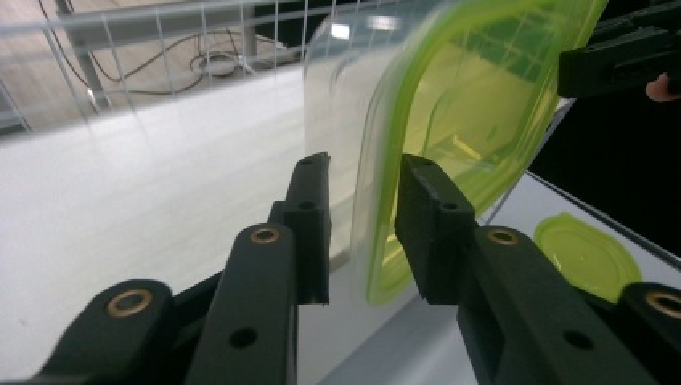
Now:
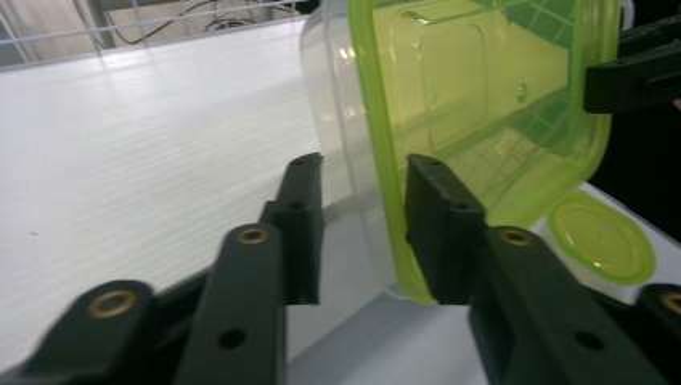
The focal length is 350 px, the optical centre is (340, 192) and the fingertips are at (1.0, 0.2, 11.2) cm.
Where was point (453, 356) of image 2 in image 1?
out of view
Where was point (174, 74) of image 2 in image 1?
[161, 136]
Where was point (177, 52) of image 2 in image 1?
[163, 114]
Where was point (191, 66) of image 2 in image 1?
[178, 127]
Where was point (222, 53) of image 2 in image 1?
[208, 112]
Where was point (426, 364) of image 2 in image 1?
out of view
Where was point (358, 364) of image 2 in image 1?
out of view
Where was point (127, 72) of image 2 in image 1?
[115, 139]
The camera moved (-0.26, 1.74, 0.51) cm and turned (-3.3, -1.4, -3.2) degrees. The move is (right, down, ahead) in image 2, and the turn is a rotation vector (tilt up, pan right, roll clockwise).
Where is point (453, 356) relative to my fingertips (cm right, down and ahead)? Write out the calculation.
Match in image 1: out of view, so can't triangulate
Estimated depth ≈ 31.2 cm
Right of the camera ≈ 10.2 cm
Down from the camera ≈ 14.8 cm
Offset = (right, down, depth) − fingertips = (10.2, 14.8, 31.2) − (1.0, 0.2, 11.2) = (9.2, 14.6, 20.0) cm
Between the fingers? no
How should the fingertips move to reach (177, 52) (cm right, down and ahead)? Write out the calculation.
Match in image 1: (163, 114)
Lens distortion: small
Without the rotation = (163, 114) rotated by (3.3, 1.4, 3.2) degrees = (176, 84)
Disparity in y = 84 − 52 = 32 px
Pixels from centre = 84 − 192 = -108 px
Depth = (focal length × move down − pixels from centre × move ahead) ÷ disparity = (350 × 1.74 − (-108) × 0.51) ÷ 32 = (609 − (-55.08)) ÷ 32 = 664.08 ÷ 32 = 20.8 cm
Right of the camera ≈ -9.8 cm
Down from the camera ≈ -8.5 cm
Offset = (right, down, depth) − fingertips = (-9.8, -8.5, 20.8) − (1.0, 0.2, 11.2) = (-10.8, -8.7, 9.6) cm
Between the fingers? no
